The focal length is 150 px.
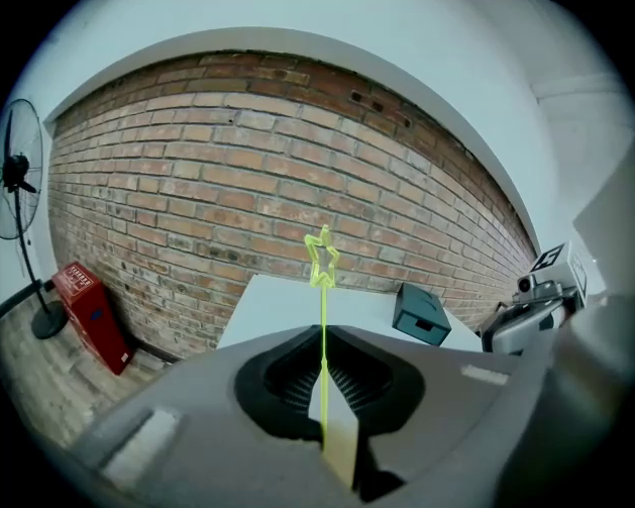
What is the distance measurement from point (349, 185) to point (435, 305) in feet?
1.542

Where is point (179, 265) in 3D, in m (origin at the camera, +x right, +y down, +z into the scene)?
(-0.490, 0.040, 0.431)

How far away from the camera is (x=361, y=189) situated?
43.7 cm

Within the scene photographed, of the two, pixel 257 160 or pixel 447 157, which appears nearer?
pixel 257 160

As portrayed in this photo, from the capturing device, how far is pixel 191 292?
46.9 centimetres

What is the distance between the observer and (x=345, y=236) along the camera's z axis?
0.479 metres

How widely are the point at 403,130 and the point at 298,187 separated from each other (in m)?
0.409

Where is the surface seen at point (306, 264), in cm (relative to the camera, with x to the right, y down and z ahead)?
(-3.6, 3.3, 48.9)

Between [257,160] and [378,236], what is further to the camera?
[378,236]

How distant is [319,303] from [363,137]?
51.3 cm

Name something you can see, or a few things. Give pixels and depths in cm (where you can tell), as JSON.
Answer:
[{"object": "dark blue box", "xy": [424, 312], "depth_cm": 35.5}, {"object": "star stick", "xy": [321, 306]}, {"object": "brick wall", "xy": [196, 198], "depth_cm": 37.7}]

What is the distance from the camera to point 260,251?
458 millimetres

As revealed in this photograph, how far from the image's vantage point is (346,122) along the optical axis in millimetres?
365

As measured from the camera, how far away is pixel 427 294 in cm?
47.8

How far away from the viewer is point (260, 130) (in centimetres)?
34.6

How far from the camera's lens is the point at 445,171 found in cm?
44.4

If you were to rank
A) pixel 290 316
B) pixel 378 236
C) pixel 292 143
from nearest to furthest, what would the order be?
pixel 290 316 → pixel 292 143 → pixel 378 236

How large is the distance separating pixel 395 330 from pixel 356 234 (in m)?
0.310
